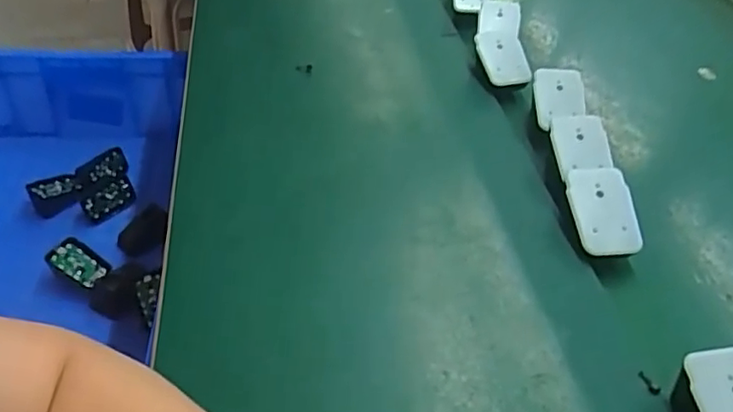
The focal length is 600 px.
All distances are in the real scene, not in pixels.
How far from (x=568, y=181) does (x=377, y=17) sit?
324 millimetres

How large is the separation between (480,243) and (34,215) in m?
0.604

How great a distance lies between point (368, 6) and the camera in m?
0.695

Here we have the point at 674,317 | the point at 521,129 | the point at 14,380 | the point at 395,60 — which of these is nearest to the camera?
the point at 14,380

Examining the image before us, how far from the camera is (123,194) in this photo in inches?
30.40

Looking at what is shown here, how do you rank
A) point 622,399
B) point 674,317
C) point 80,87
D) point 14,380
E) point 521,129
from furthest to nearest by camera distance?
point 80,87 → point 521,129 → point 674,317 → point 622,399 → point 14,380

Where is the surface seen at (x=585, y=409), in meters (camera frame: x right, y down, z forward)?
(0.124, 0.116, 0.349)

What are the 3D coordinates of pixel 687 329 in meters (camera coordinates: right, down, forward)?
(0.210, 0.080, 0.401)

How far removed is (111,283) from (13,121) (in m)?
0.347

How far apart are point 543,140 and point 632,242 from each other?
14.3 cm

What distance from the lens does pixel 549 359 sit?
36.9cm

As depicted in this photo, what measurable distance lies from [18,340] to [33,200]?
55.5cm

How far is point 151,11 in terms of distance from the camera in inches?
57.73

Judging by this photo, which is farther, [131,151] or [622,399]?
[131,151]

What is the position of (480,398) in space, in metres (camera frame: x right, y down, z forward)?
(0.066, 0.111, 0.352)

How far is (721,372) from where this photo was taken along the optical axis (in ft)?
1.090

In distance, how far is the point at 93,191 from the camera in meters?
0.766

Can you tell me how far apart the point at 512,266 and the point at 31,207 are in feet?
2.075

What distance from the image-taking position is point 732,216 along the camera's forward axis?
0.887 meters

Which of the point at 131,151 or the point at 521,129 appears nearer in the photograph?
the point at 521,129

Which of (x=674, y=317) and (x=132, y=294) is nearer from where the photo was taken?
(x=674, y=317)

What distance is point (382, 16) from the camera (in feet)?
2.179

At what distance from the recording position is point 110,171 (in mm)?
801
